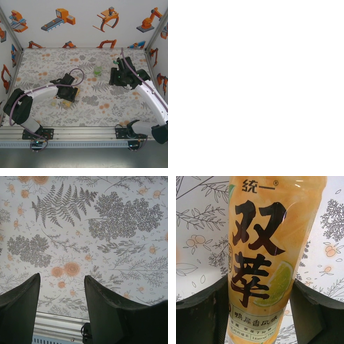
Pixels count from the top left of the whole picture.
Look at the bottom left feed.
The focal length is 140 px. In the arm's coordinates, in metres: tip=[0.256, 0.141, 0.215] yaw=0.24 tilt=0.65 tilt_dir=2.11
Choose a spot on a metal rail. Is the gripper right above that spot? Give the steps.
Metal rail: pixel (56, 323)
Where the gripper would land: (81, 247)
Gap right in the image ≈ -0.070 m
Gap up in the image ≈ -0.238 m
Image right, in the arm's axes = (cos(yaw), sin(yaw)) = (cos(0.24), sin(0.24)) = (0.971, 0.238)
Image up, in the arm's axes = (-sin(yaw), cos(yaw)) = (-0.238, 0.971)
Move = gap right × image right + gap up × image up = -0.070 × (0.971, 0.238) + (-0.238) × (-0.238, 0.971) = (-0.011, -0.248) m
New position = tip + move = (0.256, 0.141) + (-0.011, -0.248) = (0.245, -0.107) m
Length of the move = √((-0.011)² + (-0.248)²) = 0.248 m
Lined up (within 0.02 m)? 0.248 ≥ 0.02, so no
